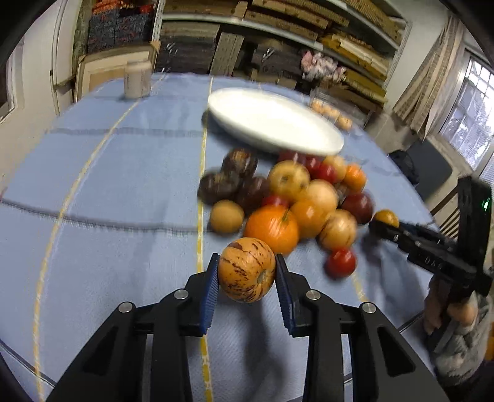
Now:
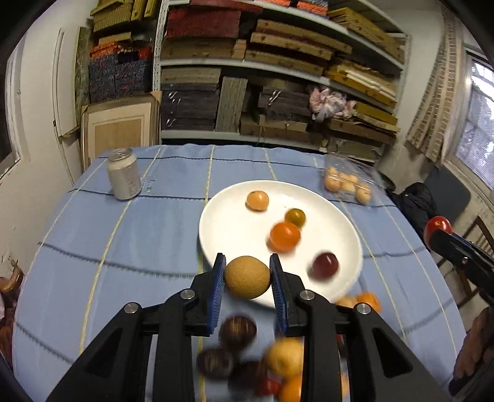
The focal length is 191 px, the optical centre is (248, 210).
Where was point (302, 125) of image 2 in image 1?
[291, 82]
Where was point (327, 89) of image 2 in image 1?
[320, 53]
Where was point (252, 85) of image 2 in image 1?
[247, 44]
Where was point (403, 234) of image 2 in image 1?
[381, 160]
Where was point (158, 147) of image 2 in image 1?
[162, 74]
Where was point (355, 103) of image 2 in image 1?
[345, 69]
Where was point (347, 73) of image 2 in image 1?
[341, 42]
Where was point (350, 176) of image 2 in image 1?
[334, 109]
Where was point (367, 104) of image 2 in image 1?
[357, 72]
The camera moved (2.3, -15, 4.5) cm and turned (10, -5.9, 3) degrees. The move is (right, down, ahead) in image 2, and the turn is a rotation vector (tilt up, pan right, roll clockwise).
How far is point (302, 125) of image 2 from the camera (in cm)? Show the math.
Match in image 1: (291, 82)
Lens distortion: too large to triangulate
Depth by eye ≈ 123.6 cm
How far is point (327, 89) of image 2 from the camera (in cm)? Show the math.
Match in image 1: (320, 53)
Lens distortion: too large to triangulate
Depth by eye ≈ 107.6 cm
